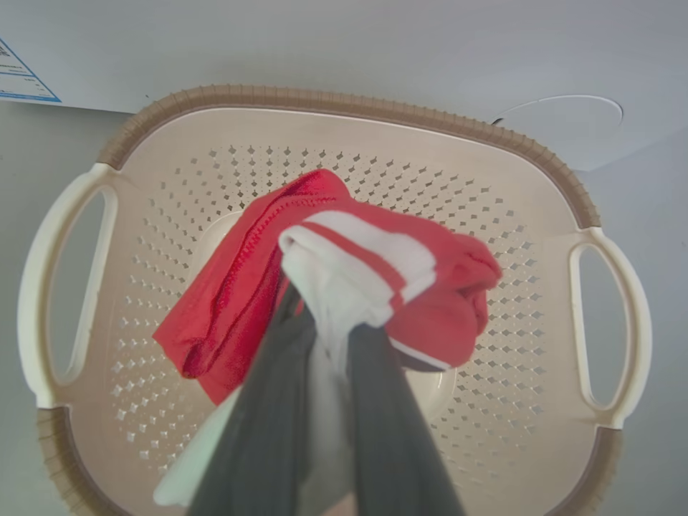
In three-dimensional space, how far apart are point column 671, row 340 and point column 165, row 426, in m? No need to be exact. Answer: 0.52 m or so.
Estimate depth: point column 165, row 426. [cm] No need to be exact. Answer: Approximately 23 cm.
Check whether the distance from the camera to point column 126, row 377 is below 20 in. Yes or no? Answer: Yes
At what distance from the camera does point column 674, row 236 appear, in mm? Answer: About 427 mm from the camera.
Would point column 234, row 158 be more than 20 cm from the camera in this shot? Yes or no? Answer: Yes
